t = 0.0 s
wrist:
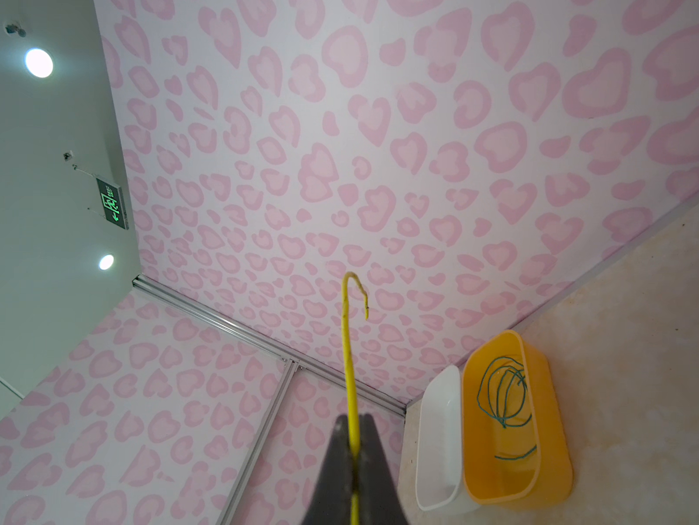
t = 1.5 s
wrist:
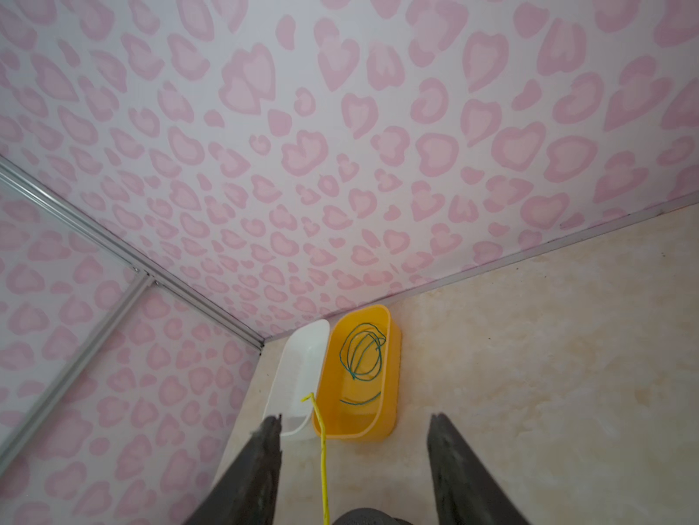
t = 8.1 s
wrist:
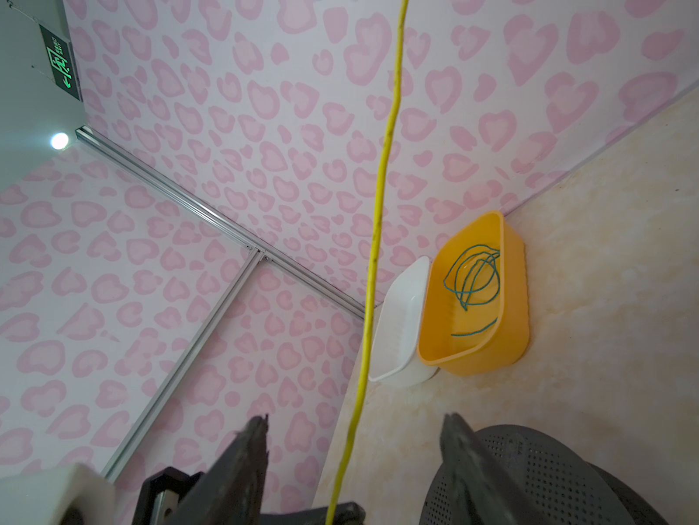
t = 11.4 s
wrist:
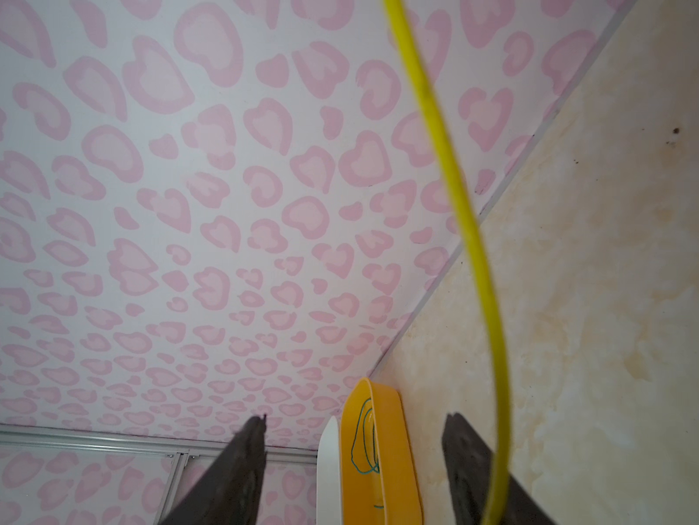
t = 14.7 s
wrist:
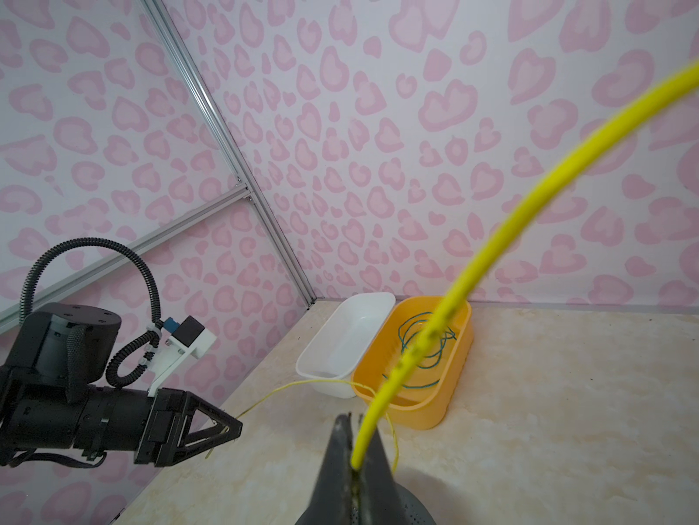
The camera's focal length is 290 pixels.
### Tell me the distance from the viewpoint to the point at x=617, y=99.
About 378 mm

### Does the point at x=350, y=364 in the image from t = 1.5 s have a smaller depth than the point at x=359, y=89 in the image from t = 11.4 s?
No

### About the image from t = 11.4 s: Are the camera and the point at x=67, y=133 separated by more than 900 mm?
No

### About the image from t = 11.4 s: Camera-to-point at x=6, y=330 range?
About 579 mm

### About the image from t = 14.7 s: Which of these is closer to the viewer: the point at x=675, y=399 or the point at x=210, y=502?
The point at x=675, y=399

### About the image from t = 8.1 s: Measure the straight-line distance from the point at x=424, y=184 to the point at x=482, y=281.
About 220 mm

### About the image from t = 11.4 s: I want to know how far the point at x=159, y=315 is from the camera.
About 575 mm

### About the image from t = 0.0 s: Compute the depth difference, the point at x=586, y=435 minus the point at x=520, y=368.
About -148 mm

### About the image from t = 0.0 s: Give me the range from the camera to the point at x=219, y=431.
About 797 mm

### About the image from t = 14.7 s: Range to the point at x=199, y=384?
About 771 mm

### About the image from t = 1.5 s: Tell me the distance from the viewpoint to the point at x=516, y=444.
About 385 mm

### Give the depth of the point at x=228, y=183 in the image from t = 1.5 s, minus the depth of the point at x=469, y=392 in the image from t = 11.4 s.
228 mm

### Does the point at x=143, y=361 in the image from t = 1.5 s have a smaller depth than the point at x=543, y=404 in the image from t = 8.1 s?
No

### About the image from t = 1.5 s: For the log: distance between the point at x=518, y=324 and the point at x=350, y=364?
About 345 mm

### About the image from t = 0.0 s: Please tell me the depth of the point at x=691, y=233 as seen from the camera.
About 370 mm

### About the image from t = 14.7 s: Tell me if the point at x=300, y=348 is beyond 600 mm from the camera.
Yes

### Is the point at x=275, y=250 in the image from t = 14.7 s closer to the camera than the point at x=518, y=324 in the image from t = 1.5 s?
No

